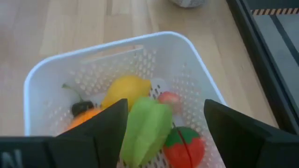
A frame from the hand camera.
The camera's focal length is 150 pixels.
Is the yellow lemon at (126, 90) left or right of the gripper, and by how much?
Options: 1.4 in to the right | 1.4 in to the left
1.4 in to the left
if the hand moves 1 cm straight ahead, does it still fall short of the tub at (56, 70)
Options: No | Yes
Yes
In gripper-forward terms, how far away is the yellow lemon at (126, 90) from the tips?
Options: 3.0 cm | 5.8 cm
5.8 cm
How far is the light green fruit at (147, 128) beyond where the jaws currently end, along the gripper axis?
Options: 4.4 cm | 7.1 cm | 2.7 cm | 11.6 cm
2.7 cm
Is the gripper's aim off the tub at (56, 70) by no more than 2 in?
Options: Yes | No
No
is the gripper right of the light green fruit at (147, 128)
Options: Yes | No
Yes
